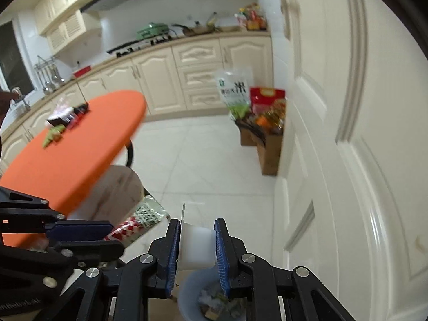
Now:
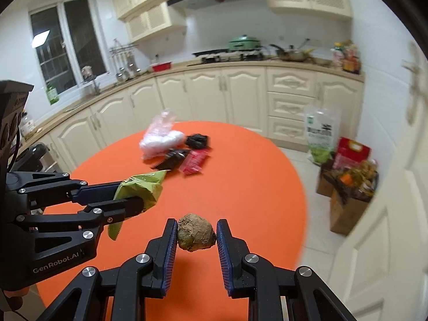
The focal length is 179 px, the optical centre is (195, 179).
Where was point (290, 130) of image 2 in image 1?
[206, 97]
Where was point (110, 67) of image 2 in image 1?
[37, 83]
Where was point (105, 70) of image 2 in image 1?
[33, 88]
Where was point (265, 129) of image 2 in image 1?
[183, 103]
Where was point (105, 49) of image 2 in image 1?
[30, 67]
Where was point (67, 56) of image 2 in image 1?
out of view
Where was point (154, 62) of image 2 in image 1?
[76, 69]
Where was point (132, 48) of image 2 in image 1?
[54, 60]
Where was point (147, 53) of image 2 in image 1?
[69, 62]
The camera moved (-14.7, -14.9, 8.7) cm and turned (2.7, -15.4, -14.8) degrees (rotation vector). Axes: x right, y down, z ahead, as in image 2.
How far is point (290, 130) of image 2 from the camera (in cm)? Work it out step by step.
Same point in image 1: (206, 97)
Lens distortion: too large to triangulate
Depth ≈ 135.2 cm
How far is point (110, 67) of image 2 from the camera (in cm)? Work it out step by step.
Same point in image 1: (37, 83)
Lens distortion: too large to triangulate
Depth ≈ 179.0 cm
